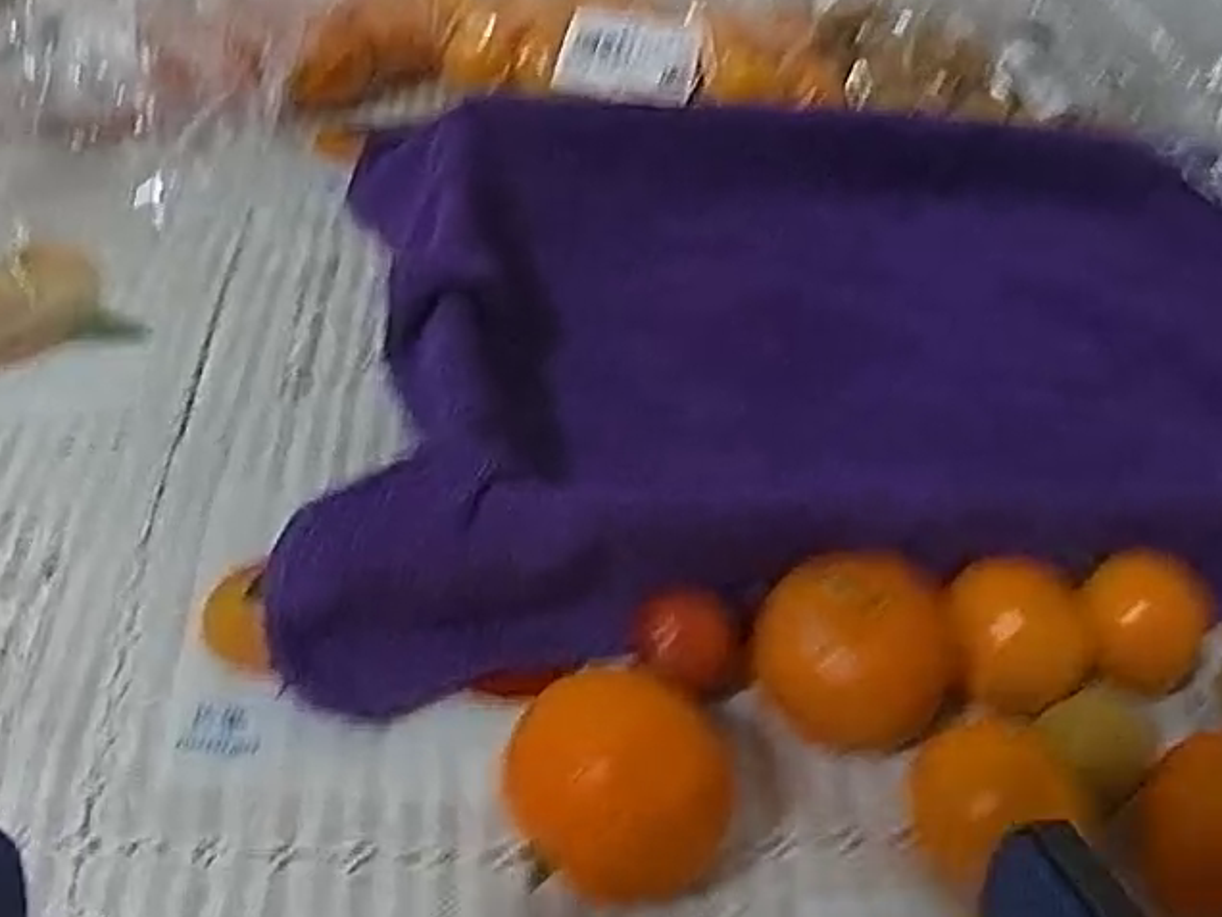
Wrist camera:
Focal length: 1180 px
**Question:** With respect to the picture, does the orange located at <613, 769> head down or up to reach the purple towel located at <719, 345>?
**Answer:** up

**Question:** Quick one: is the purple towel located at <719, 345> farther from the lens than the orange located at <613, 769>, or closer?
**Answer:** farther

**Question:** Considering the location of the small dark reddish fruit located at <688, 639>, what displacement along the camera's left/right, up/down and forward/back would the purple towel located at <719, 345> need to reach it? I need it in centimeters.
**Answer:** left by 2.5, down by 7.2 and back by 10.1

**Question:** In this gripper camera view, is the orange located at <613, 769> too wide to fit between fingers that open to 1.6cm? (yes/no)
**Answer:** yes

